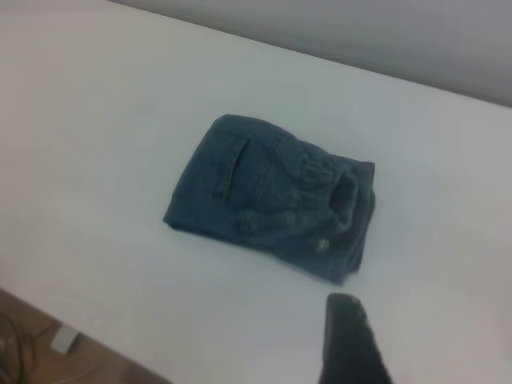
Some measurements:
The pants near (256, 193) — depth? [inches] 26.2in
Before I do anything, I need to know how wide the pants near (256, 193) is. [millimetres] 163mm
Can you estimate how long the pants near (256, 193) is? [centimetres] 26.8cm
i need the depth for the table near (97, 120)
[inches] 32.5in
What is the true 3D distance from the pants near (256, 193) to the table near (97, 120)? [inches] 13.2in
